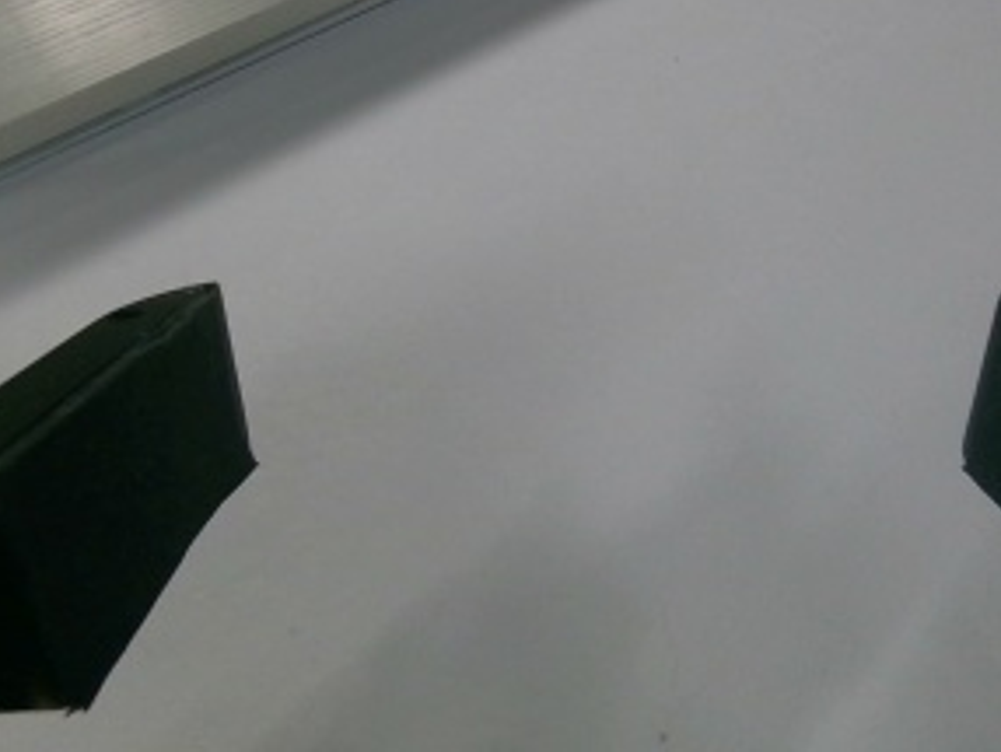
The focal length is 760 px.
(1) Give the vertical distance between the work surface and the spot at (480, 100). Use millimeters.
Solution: ~0 millimetres
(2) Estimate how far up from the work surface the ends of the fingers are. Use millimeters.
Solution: ~48 millimetres
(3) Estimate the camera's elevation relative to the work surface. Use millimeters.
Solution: ~138 millimetres
